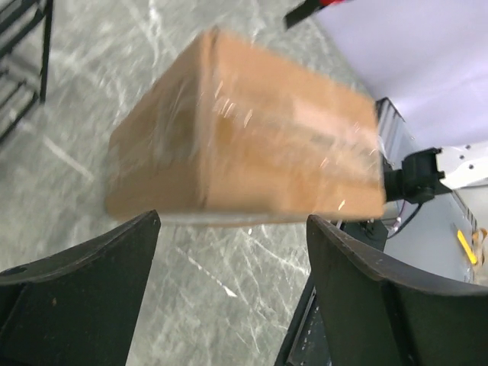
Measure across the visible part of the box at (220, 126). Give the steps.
True span: about 22.6 cm
Edges: (122, 121), (376, 135)
Span in the image = sqrt((376 - 122)^2 + (135 - 121)^2) = 254 px
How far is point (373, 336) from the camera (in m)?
0.07
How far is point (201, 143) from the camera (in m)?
0.15
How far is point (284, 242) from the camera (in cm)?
46.2
